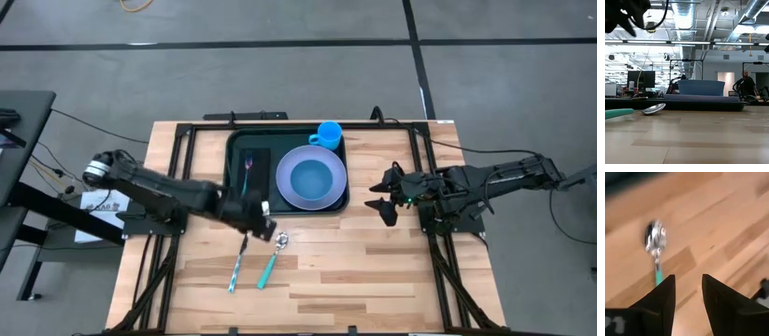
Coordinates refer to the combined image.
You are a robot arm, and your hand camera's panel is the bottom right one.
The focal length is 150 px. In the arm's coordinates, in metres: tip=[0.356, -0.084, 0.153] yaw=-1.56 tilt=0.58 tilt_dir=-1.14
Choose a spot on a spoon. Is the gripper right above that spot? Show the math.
Spoon: pixel (654, 240)
Spot straight below the gripper: (634, 256)
Error right in the image: about 0.032 m
Error up in the image: about 0.026 m
Image right, in the arm's axes = (cos(yaw), sin(yaw)) = (cos(-1.56), sin(-1.56)) = (0.011, -1.000)
Image up, in the arm's axes = (-sin(yaw), cos(yaw)) = (1.000, 0.011)
Move = error right * image right + error up * image up = 0.032 * (0.011, -1.000) + 0.026 * (1.000, 0.011) = (0.026, -0.032) m
Target = tip + move = (0.356, -0.084) + (0.026, -0.032) = (0.382, -0.116) m
Length of the move = sqrt(0.026^2 + (-0.032)^2) = 0.041 m
Lined up (within 0.02 m)? 0.041 >= 0.02, so no
